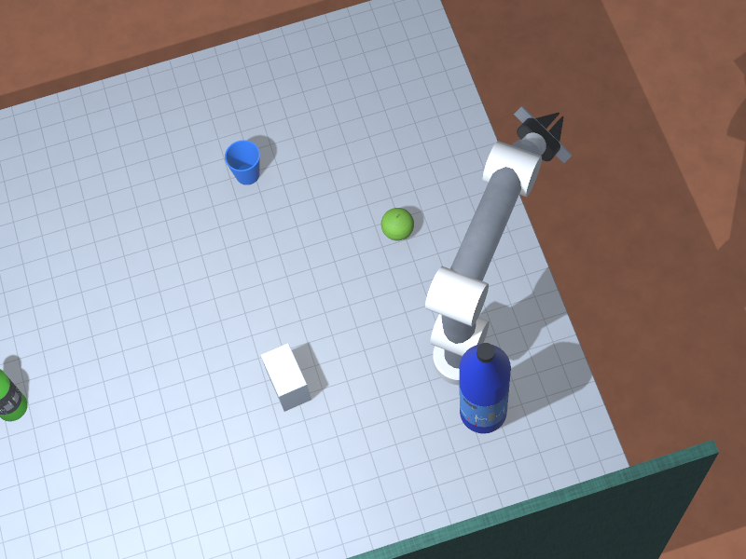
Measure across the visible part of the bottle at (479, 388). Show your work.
Actual size ≈ 8.3 cm
Opposite edges: (460, 388), (508, 388)
Size in the image = 508 - 460 = 48 px
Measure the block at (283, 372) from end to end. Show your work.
Actual size ≈ 11.6 cm
Opposite edges: (274, 349), (298, 405)
Size in the image = √((298 - 274)² + (405 - 349)²) = 61 px
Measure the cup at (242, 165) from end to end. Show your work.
Actual size ≈ 8.7 cm
Opposite edges: (242, 140), (242, 184)
Size in the image = 184 - 140 = 44 px
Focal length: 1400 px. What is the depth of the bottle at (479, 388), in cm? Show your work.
Distance from the camera = focal length · actual size / size in the image = 1400 · 8.3 / 48 = 242.1 cm
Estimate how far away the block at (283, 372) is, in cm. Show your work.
Distance from the camera = focal length · actual size / size in the image = 1400 · 11.6 / 61 = 266.2 cm
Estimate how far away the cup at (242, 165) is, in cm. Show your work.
Distance from the camera = focal length · actual size / size in the image = 1400 · 8.7 / 44 = 276.8 cm
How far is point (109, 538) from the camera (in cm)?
255.1
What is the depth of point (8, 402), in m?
2.58
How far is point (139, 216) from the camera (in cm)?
281.6
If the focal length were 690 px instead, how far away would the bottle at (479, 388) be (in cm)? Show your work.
Distance from the camera = focal length · actual size / size in the image = 690 · 8.3 / 48 = 119.3 cm
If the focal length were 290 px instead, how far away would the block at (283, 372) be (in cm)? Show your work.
Distance from the camera = focal length · actual size / size in the image = 290 · 11.6 / 61 = 55.1 cm
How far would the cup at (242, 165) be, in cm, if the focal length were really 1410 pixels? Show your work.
Distance from the camera = focal length · actual size / size in the image = 1410 · 8.7 / 44 = 278.8 cm
